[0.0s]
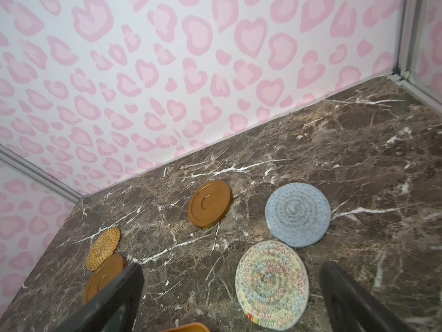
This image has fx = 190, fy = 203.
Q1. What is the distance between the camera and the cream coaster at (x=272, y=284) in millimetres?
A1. 261

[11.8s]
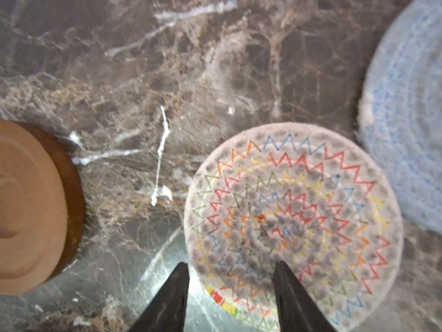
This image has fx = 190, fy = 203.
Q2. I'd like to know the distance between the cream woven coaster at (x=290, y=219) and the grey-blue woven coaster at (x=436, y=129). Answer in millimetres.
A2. 73

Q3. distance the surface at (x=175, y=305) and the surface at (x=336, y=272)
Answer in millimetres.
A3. 76

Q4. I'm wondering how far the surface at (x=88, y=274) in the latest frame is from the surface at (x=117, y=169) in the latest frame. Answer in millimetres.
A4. 71

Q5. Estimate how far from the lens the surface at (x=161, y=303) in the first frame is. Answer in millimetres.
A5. 333

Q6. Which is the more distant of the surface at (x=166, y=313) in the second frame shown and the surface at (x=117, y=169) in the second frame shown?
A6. surface at (x=117, y=169) in the second frame shown

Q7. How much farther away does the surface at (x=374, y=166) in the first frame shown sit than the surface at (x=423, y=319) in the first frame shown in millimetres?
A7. 113

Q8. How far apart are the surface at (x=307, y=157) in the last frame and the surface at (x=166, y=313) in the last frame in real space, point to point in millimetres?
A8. 82

